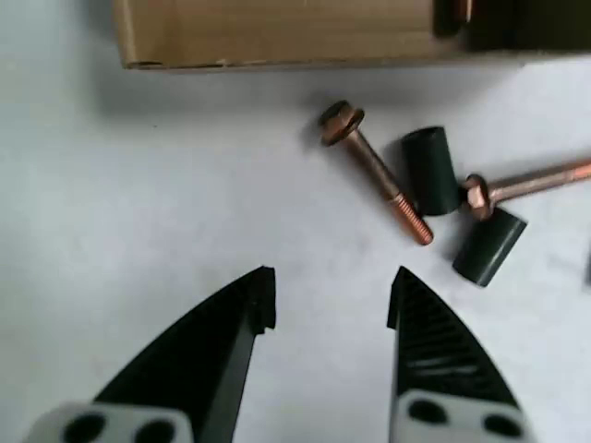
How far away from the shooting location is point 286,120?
0.528ft

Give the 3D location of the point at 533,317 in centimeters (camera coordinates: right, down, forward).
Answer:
(11.2, 4.6, 19.3)

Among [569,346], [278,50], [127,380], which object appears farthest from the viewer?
[569,346]

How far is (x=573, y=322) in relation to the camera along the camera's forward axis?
0.194 meters

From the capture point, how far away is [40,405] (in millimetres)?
209

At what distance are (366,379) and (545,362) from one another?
0.087 m

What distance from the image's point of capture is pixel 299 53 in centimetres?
15.3

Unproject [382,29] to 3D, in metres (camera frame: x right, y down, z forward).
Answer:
(0.034, -0.067, 0.151)

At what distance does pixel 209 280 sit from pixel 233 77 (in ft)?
0.282

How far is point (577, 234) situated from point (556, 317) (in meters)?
0.041

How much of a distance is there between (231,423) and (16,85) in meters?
0.143

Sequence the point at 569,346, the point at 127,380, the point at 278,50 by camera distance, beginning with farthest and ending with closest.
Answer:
1. the point at 569,346
2. the point at 278,50
3. the point at 127,380

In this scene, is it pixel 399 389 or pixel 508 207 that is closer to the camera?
pixel 399 389

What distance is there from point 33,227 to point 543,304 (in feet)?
0.739

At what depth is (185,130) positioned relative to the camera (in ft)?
0.531

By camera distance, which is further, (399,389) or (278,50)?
(278,50)

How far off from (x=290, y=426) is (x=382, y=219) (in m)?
0.119

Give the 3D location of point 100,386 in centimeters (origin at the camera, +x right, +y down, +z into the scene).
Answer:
(-9.2, 8.3, 20.6)

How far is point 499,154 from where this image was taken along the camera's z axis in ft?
0.547

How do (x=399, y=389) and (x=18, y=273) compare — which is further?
(x=18, y=273)

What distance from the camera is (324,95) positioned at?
0.158 meters

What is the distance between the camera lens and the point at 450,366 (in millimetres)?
94

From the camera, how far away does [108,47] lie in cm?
15.1
